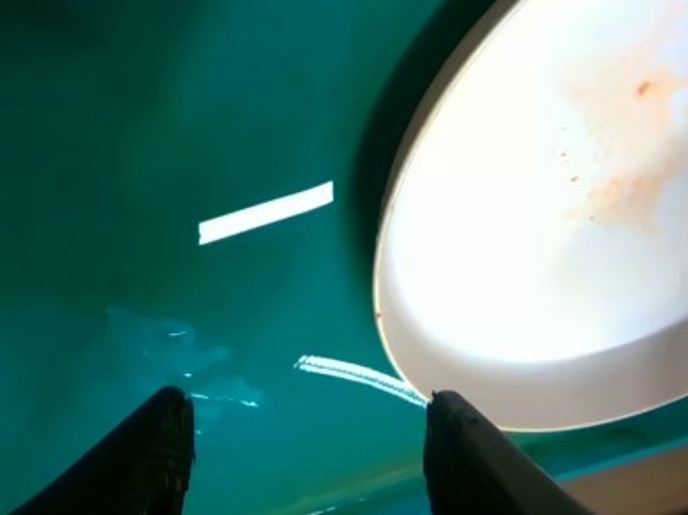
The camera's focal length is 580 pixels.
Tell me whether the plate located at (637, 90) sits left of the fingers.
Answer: No
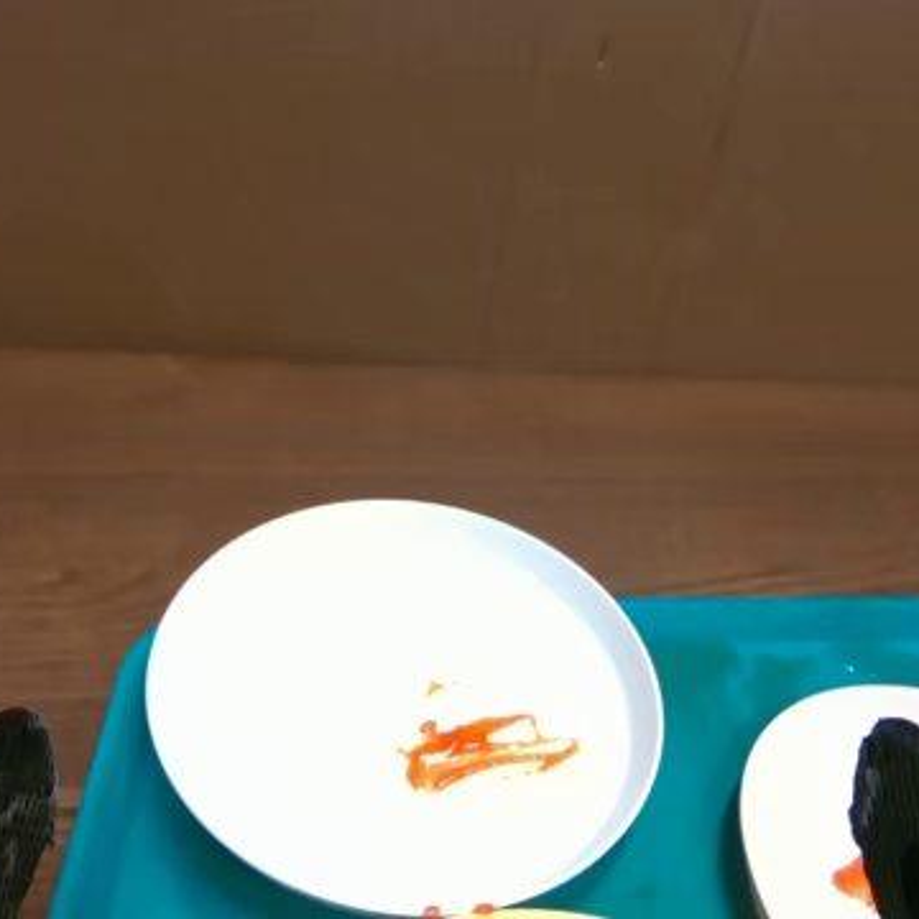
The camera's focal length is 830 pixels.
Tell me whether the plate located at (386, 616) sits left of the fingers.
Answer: Yes
